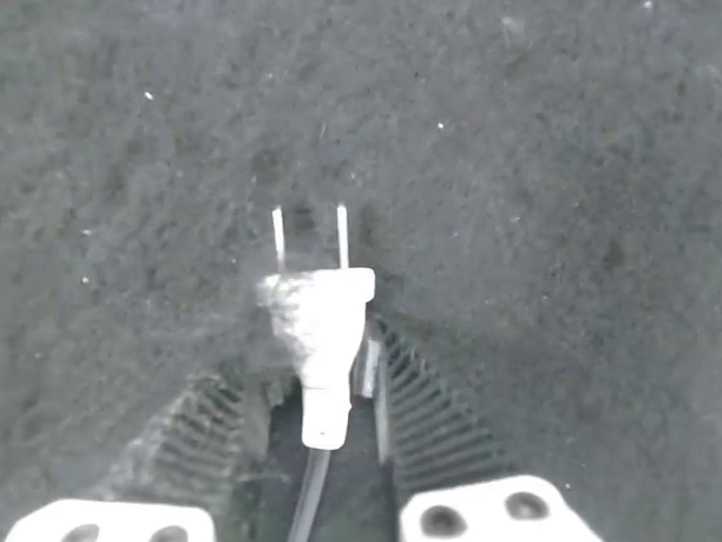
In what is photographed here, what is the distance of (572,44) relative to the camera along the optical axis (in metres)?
0.124

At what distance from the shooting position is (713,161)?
0.132 meters

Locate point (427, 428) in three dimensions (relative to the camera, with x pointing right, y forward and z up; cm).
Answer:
(1.1, 9.1, -2.7)

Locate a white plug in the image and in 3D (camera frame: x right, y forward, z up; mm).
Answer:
[321, 312], at (-8, 112, -9)

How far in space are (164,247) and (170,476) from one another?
5.0 centimetres

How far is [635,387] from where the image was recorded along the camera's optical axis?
13.6cm

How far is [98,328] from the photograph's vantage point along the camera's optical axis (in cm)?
11.4

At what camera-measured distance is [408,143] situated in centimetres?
12.0

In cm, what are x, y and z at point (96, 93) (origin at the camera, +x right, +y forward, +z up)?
(-5.4, 10.9, 3.6)

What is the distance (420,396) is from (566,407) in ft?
0.176

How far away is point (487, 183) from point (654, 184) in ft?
0.137

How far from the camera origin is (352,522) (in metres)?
0.128

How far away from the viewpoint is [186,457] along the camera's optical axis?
87 mm

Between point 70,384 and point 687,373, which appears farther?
point 687,373

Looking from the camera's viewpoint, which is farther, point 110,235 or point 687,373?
point 687,373

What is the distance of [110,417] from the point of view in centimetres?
11.7

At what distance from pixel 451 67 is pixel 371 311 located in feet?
0.188

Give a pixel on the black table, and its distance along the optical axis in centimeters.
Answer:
[571,167], 12.7 centimeters
